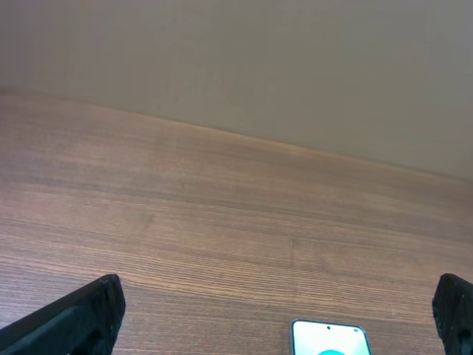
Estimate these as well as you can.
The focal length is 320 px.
Say the move that gets the fingers lined up with the phone. In inches, please.
Answer: Right 1.3 inches and down 6.7 inches.
What forward advance puts the fingertips level with the phone? In inches, please.
Answer: 4.4 inches.
